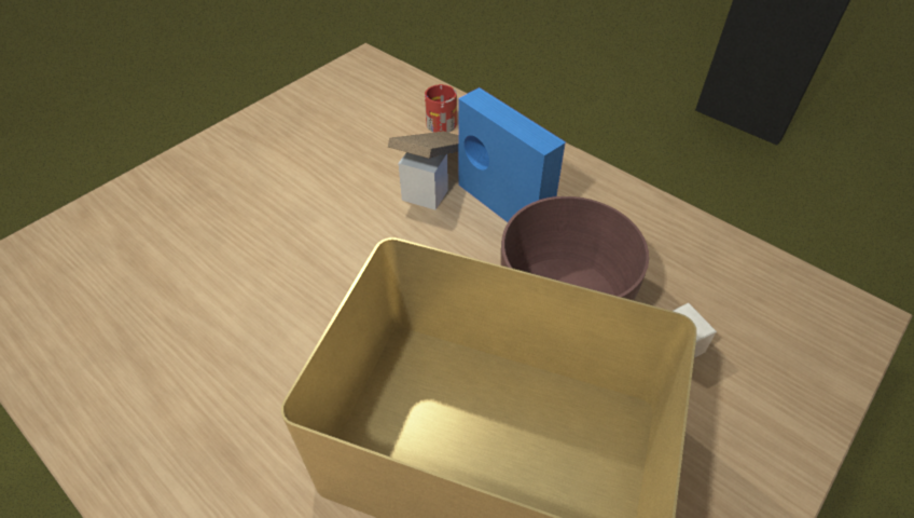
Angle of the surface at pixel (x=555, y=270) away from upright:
90°
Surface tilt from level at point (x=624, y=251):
84°
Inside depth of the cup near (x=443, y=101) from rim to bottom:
53 mm
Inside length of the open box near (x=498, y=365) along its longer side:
301 mm
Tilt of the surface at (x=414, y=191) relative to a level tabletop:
90°
